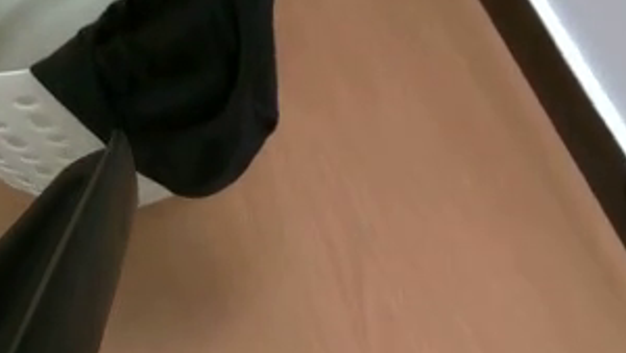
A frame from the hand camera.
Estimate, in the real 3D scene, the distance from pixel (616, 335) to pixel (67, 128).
0.596 meters

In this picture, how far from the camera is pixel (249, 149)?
0.502 meters

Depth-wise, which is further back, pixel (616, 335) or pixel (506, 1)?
Pixel (506, 1)

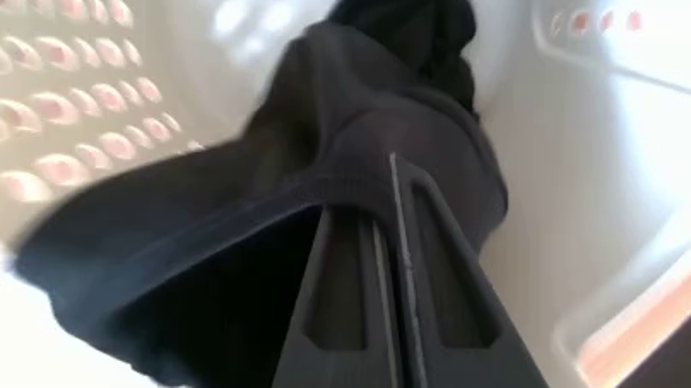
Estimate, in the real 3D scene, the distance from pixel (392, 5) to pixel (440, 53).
0.058 meters

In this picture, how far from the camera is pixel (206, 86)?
0.495 meters

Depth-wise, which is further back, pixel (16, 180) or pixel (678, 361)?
Pixel (678, 361)

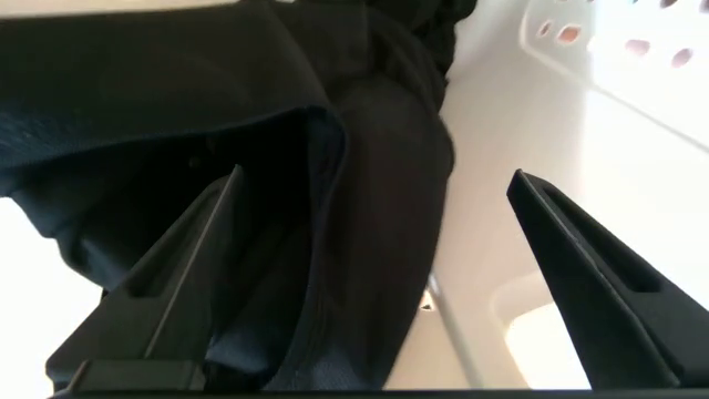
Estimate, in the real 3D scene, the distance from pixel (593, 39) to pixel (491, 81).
0.082 meters

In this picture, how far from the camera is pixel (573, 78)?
0.276 meters

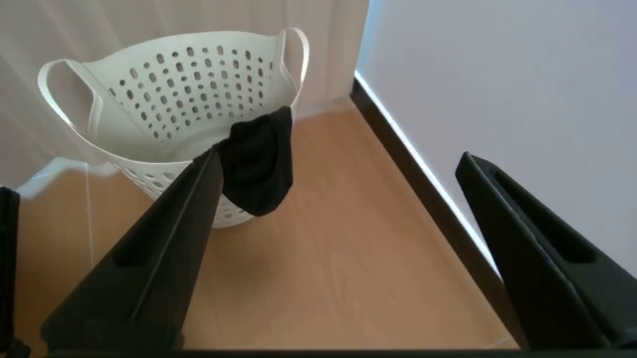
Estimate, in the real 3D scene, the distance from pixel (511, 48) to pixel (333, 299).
0.607 meters

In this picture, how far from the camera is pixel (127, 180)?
0.897 meters

